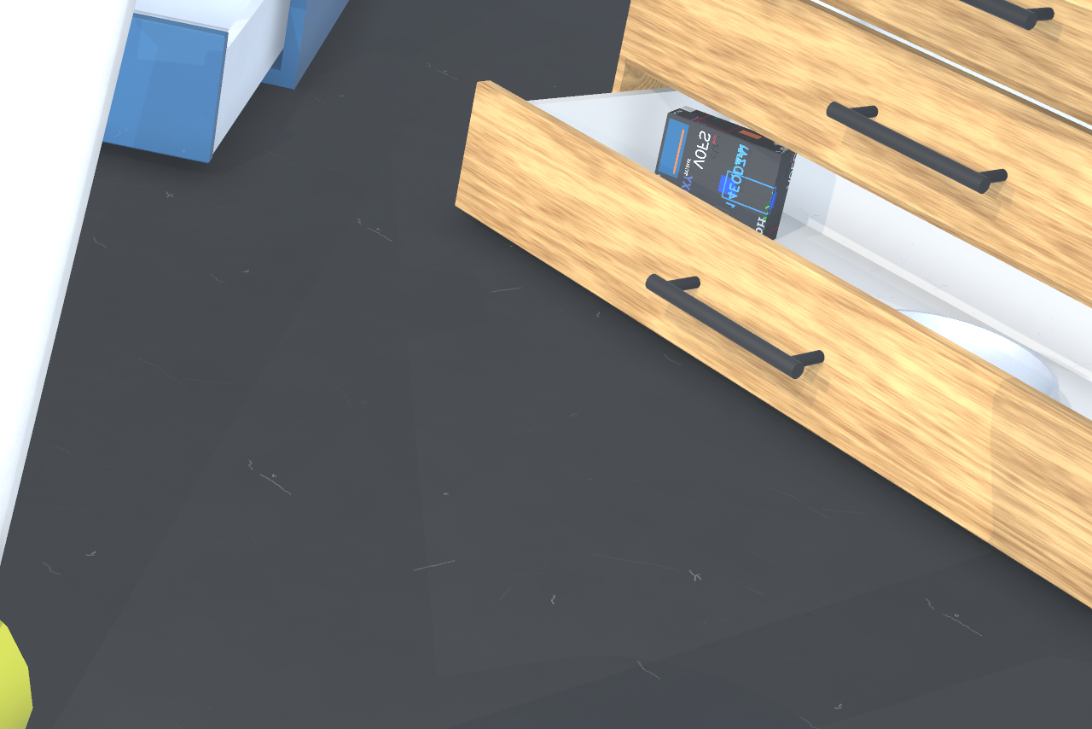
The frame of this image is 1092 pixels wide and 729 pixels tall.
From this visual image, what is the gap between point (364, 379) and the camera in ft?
4.470

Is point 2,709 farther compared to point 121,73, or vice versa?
point 121,73

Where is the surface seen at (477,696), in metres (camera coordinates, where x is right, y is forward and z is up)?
(-0.033, 1.078, -0.158)

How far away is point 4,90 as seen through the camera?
2.078ft

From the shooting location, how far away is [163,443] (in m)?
1.244

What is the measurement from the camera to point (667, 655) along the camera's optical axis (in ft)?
3.750

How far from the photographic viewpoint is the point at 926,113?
1457mm

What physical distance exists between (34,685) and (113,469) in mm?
209

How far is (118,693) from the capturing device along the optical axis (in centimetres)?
102.6

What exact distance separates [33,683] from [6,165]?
0.433 meters

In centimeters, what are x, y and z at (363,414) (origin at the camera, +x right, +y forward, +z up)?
(-10.7, 132.0, -2.9)

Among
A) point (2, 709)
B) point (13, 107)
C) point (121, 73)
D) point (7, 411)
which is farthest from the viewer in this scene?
point (121, 73)

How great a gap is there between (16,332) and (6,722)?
17.0 cm

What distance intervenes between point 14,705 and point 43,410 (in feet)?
1.606

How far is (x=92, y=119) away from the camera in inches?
25.73

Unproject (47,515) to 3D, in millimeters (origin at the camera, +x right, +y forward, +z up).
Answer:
(-254, 1154, -77)

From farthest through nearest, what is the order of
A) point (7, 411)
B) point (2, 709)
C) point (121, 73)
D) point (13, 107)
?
point (121, 73)
point (2, 709)
point (7, 411)
point (13, 107)

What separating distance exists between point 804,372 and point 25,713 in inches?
27.52

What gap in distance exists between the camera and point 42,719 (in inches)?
39.29

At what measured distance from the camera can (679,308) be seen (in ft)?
4.641

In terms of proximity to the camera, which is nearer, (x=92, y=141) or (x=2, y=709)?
(x=92, y=141)

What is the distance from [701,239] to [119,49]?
0.817 meters

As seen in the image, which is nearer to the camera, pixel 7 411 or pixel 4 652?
pixel 7 411
